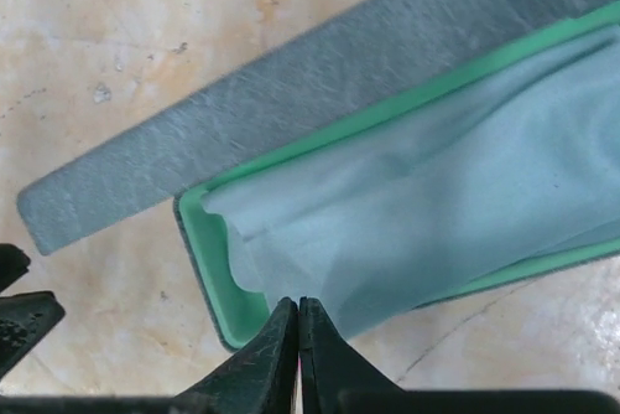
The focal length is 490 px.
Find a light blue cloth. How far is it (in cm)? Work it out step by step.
Pixel: (542, 159)
Edges: (410, 113), (478, 277)
Size in pixels = √((478 - 410)² + (277 - 113)²) = 178 px
True size ≈ 5.5 cm
Depth = focal length · true size / size in pixels = 490 · 5.5 / 178 = 15.1 cm
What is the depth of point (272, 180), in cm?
16.8
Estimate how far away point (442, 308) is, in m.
0.168
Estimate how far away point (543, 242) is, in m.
0.145
